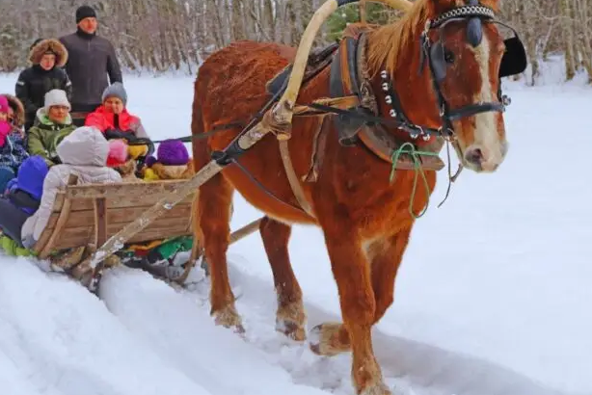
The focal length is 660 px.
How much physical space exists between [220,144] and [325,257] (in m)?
1.74

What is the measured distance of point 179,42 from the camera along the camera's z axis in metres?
26.9

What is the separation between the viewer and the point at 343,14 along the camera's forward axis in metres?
13.3

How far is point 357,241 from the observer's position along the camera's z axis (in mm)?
3122

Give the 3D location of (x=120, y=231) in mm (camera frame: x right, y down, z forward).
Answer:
(-1173, 228, 4453)

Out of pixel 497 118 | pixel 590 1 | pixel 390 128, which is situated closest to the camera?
pixel 497 118

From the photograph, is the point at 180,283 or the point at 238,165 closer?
the point at 238,165

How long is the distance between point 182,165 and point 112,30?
2642 cm

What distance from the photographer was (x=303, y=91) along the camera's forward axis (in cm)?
349

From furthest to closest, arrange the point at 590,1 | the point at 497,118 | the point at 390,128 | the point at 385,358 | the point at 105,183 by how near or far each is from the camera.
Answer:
the point at 590,1 → the point at 105,183 → the point at 385,358 → the point at 390,128 → the point at 497,118

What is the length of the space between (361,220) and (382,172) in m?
0.25

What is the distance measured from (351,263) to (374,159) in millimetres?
515

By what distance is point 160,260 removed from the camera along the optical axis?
5.20 meters

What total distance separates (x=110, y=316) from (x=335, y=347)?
133cm

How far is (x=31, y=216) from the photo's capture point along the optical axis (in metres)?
4.74

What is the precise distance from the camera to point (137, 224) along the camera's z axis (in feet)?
14.3

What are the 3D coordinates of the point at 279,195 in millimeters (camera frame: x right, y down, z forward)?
(-94, -14, 3702)

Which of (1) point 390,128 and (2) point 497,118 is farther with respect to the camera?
(1) point 390,128

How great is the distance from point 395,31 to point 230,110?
1.52 meters

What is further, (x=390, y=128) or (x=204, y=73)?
(x=204, y=73)

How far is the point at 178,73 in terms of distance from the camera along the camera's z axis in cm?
2586

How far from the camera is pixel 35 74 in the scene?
623 centimetres

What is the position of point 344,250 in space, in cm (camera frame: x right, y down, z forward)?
(23, 25, 313)
